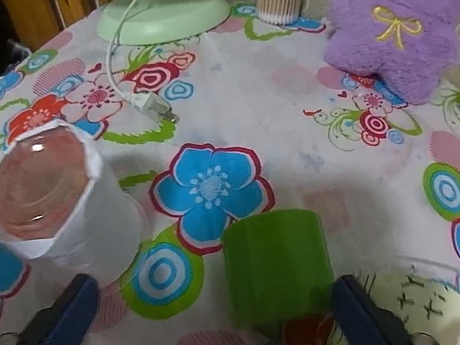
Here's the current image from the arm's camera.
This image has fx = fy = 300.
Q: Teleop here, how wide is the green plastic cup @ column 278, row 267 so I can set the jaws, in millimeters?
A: 46 mm.
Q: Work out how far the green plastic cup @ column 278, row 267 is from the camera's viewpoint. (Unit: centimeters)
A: 11.9 cm.
